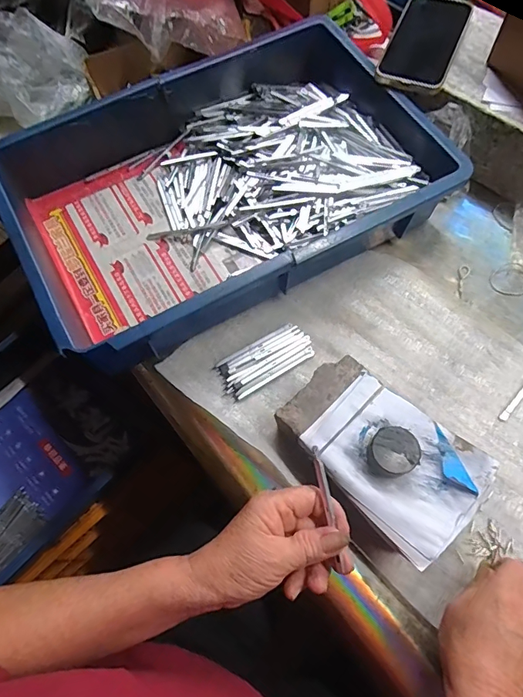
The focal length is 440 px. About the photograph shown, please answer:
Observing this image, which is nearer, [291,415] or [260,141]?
[291,415]

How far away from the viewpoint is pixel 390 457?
0.345 m

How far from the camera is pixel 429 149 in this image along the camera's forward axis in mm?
483

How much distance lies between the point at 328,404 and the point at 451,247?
247mm

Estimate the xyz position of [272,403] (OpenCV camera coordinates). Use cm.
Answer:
(1.1, 5.5, 42.6)

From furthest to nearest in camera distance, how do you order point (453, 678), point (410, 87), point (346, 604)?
point (410, 87), point (346, 604), point (453, 678)

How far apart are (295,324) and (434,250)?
0.585 ft

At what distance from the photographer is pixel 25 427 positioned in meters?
0.688

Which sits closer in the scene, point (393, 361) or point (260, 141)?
point (393, 361)

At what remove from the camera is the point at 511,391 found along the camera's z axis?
16.64 inches

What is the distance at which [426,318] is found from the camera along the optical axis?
1.486ft

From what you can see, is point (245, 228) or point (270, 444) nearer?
point (270, 444)

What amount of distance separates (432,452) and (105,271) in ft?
1.235

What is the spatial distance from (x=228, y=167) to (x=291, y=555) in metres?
0.424

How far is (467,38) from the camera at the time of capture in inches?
20.14

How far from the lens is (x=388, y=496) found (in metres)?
0.348

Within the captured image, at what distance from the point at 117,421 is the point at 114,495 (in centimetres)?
11.4

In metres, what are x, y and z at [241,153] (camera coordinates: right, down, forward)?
(-0.023, -0.219, 0.517)

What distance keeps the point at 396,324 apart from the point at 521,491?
189 millimetres

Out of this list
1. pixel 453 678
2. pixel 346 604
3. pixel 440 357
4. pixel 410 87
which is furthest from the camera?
pixel 410 87

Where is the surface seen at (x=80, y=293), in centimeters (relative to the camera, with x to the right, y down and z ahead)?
(-19.3, -5.7, 47.2)

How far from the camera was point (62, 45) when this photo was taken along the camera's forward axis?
0.589 meters

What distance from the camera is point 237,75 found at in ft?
1.765
